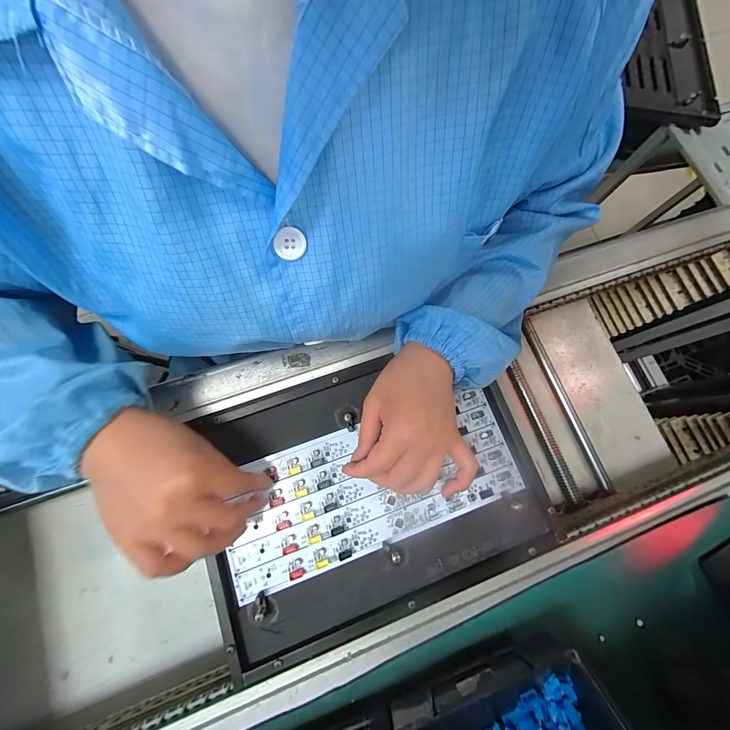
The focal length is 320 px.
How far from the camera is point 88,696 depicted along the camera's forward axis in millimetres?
370

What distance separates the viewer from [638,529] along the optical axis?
1.069ft

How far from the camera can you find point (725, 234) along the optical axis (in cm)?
41.9

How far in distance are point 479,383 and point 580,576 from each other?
211 mm

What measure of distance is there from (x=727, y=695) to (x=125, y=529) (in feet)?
1.71

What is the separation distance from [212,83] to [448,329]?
22.2cm

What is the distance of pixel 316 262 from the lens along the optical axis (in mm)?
210

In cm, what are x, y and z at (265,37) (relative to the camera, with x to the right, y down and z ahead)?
(-4.4, -14.3, 14.1)

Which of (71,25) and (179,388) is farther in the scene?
(179,388)

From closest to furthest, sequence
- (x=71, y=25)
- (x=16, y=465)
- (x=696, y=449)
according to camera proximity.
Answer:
(x=71, y=25), (x=16, y=465), (x=696, y=449)

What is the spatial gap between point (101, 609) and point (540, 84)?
2.091 ft

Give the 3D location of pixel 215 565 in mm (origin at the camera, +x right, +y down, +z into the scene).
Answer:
(-137, 185, 297)

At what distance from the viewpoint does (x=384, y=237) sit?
20.4 cm

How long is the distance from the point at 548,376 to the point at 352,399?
0.29 meters

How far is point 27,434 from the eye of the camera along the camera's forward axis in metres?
0.21

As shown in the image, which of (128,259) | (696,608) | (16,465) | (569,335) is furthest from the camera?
(569,335)

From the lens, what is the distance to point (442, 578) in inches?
12.31

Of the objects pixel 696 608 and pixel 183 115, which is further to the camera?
pixel 696 608

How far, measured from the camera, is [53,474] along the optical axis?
0.25m

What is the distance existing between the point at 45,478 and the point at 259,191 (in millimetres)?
272

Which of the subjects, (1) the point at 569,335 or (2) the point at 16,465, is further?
(1) the point at 569,335

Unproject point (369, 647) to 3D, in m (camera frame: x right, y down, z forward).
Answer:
(0.004, 0.256, 0.292)

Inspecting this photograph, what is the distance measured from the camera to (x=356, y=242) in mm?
205
